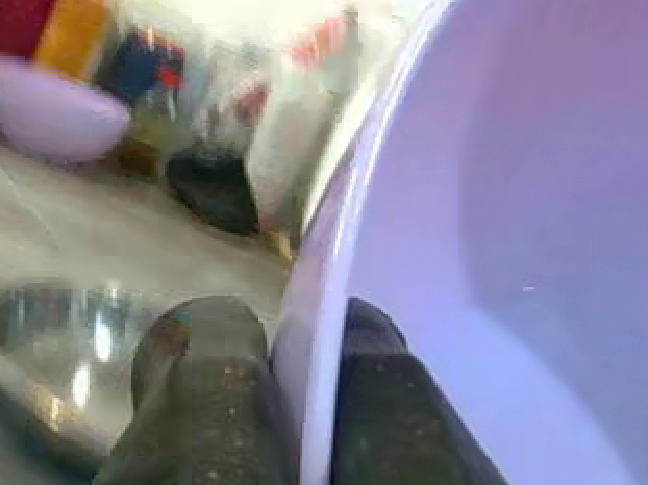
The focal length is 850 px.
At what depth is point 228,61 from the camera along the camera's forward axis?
34.18 inches

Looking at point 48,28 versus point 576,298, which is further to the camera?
point 48,28

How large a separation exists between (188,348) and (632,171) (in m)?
0.089

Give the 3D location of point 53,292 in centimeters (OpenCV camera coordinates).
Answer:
(-12.4, 2.2, 37.3)

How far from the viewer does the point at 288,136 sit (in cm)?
84.7

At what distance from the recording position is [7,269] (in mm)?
456

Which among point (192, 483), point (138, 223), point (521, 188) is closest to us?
point (192, 483)

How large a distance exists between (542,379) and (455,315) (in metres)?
0.022

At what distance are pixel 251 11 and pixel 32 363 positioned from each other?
2.103ft

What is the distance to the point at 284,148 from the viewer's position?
2.783 feet

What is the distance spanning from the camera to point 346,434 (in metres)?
0.065

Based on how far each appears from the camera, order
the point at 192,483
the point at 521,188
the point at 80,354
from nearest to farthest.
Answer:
the point at 192,483
the point at 521,188
the point at 80,354

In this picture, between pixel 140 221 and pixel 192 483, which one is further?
pixel 140 221

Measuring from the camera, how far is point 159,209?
2.538 ft

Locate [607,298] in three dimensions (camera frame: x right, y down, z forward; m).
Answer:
(0.045, 0.009, 0.144)

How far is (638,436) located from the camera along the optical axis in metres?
0.148

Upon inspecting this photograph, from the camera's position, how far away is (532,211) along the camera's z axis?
134 millimetres

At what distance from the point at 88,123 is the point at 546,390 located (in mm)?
653

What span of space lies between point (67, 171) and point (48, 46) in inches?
6.34

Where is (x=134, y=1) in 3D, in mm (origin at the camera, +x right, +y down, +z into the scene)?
(-197, -250, 873)

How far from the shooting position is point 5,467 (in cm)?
28.1

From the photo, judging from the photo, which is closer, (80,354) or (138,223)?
(80,354)

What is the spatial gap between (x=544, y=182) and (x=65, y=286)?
29.2 cm
